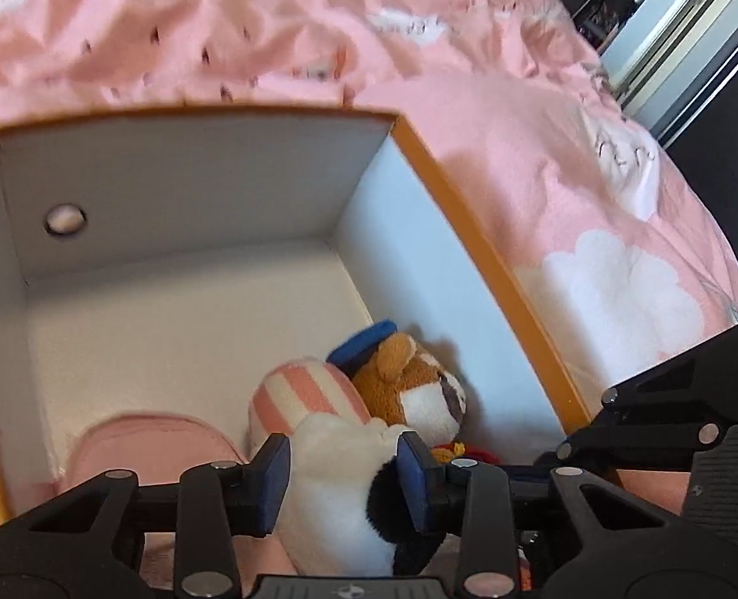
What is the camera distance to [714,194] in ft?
4.946

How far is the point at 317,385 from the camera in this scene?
0.210 meters

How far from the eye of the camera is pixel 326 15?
1.791ft

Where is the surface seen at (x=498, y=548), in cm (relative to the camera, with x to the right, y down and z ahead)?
(2.1, 4.0, 6.8)

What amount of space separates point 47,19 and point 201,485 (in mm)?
475

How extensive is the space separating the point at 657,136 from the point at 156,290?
208.5 centimetres

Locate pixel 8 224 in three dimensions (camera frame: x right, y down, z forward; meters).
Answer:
(-0.176, -0.040, 0.185)

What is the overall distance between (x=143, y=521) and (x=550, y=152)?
1.149 feet

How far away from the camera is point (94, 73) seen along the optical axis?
1.045 ft

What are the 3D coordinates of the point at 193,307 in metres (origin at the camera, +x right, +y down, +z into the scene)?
(-0.102, 0.004, 0.268)

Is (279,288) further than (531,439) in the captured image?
Yes

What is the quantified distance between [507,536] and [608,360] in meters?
0.199

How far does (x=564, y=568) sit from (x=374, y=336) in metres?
0.194

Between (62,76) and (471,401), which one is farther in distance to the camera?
(62,76)

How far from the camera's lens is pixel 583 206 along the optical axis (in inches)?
11.71

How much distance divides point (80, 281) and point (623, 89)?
3416mm

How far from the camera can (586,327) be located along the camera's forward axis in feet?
0.820

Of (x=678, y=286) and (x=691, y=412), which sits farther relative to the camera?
(x=678, y=286)

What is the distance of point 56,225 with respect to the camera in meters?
0.210

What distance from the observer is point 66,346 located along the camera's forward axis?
0.222 meters

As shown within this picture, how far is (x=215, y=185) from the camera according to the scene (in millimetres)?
249

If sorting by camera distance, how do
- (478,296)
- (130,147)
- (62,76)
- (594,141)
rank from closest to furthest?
(130,147)
(478,296)
(62,76)
(594,141)

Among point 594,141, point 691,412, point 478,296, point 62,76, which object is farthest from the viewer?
point 594,141
